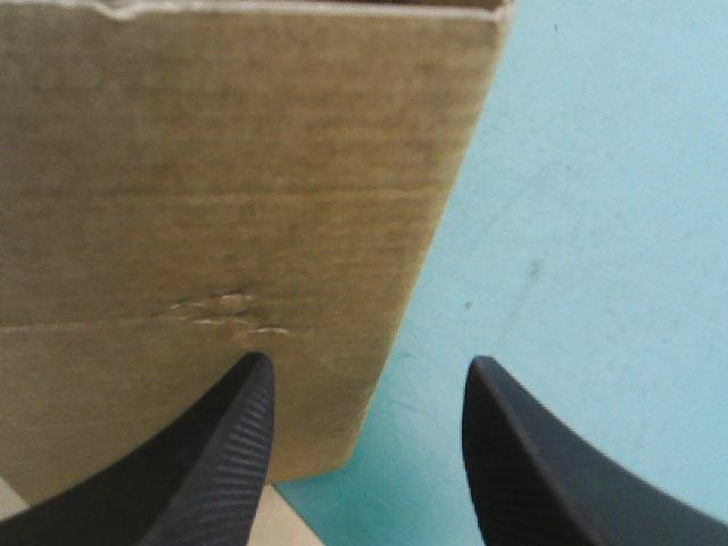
State the lateral offset of the teal-green cover located at 590,204 with respect to the gripper tips.
Right by 11 cm.
How far is the teal-green cover located at 590,204 in front of your fingers, counting only the gripper's forward direction?
~17 cm.
